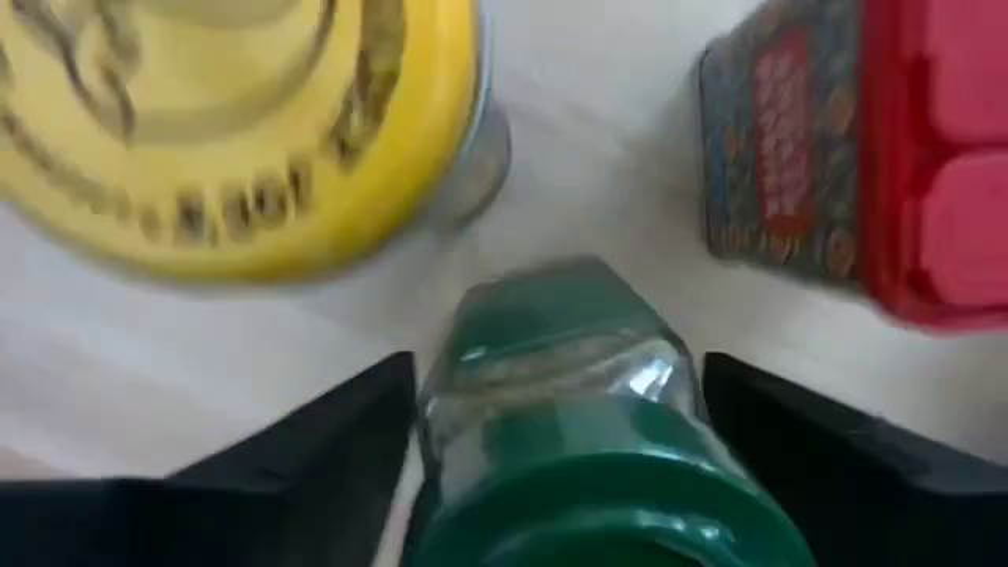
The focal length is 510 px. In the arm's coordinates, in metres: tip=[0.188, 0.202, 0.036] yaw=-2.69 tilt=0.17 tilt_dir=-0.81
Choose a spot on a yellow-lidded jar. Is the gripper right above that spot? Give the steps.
Yellow-lidded jar: pixel (237, 128)
Going straight down, the gripper lands at: (563, 373)
Offset right in the image ≈ -0.033 m
Offset up in the image ≈ 0.045 m
Image right, in the arm's axes = (cos(yaw), sin(yaw)) = (cos(-2.69), sin(-2.69)) = (-0.900, -0.436)
Image up, in the arm's axes = (-sin(yaw), cos(yaw)) = (0.436, -0.900)
Move = offset right · image right + offset up · image up = -0.033 · (-0.900, -0.436) + 0.045 · (0.436, -0.900) = (0.049, -0.026) m
Target = tip + move = (0.188, 0.202) + (0.049, -0.026) = (0.237, 0.176) m
Distance to move = √(0.049² + (-0.026)²) = 0.055 m
Lined up (within 0.02 m)? 0.055 ≥ 0.02, so no
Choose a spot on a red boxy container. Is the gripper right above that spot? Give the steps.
Red boxy container: pixel (867, 158)
Going straight down, the gripper lands at: (563, 373)
Offset right in the image ≈ 0.043 m
Offset up in the image ≈ 0.043 m
Image right, in the arm's axes = (cos(yaw), sin(yaw)) = (cos(-2.69), sin(-2.69)) = (-0.900, -0.436)
Image up, in the arm's axes = (-sin(yaw), cos(yaw)) = (0.436, -0.900)
Move = offset right · image right + offset up · image up = 0.043 · (-0.900, -0.436) + 0.043 · (0.436, -0.900) = (-0.020, -0.057) m
Target = tip + move = (0.188, 0.202) + (-0.020, -0.057) = (0.168, 0.145) m
Distance to move = √((-0.020)² + (-0.057)²) = 0.060 m
Lined up (within 0.02 m)? 0.060 ≥ 0.02, so no
